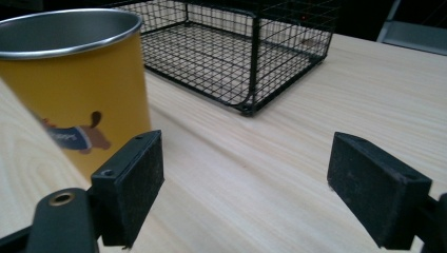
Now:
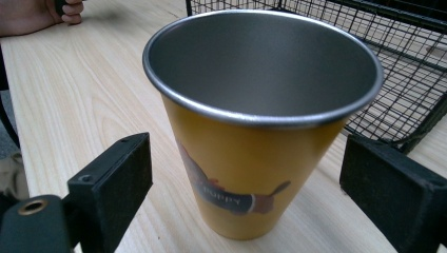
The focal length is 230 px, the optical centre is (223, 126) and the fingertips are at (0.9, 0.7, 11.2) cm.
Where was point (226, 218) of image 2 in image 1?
[82, 161]
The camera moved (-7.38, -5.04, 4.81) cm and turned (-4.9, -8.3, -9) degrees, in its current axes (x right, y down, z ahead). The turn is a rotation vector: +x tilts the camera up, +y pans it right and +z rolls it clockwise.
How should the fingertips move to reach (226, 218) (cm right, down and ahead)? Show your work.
In image 1: (82, 161)
Lens distortion: small
Corrected for the turn = (82, 161) rotated by (4.9, 8.3, 9) degrees = (123, 121)
Parallax in x = 123 - 226 = -103 px
Pixels from centre = 123 - 223 = -100 px
Depth = (focal length × move right - pixels from centre × move ahead) / parallax = (230 × (-7.38) - (-100) × 4.81) / (-103) = (-1697.4 - (-481)) / (-103) = -1216.4 / (-103) = 11.8 cm
Right of the camera = (x - centre x) × depth / focal length = (226 - 223) × 11.8 / 230 = 0.2 cm
Down from the camera = (y - centre y) × depth / focal length = (218 - 126) × 11.8 / 230 = 4.7 cm
From the fingertips = (right, down, depth) - fingertips = (0.2, 4.7, 11.8) - (0.9, 0.7, 11.2) = (-0.7, 4.0, 0.6) cm
Between the fingers? no
